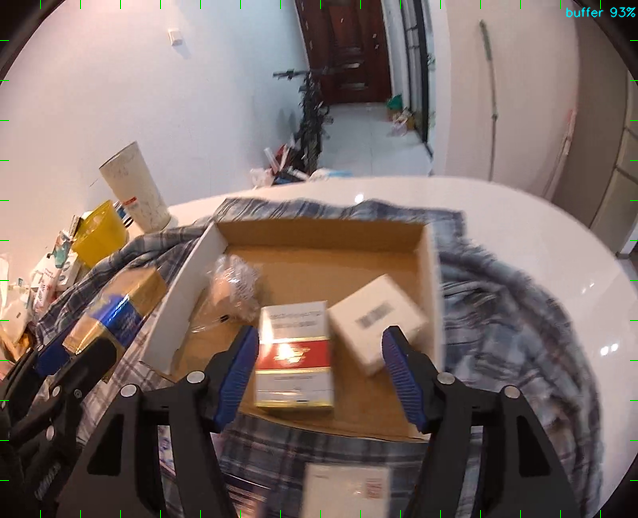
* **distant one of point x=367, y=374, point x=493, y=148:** point x=493, y=148
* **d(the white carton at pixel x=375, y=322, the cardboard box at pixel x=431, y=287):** 0.058 meters
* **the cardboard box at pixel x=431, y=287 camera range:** 0.178 meters
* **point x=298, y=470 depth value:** 0.136 meters
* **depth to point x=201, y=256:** 0.253 meters
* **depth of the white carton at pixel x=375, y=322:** 0.158 meters
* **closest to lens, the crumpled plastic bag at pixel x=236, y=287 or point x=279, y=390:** point x=279, y=390
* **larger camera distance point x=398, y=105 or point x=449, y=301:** point x=398, y=105
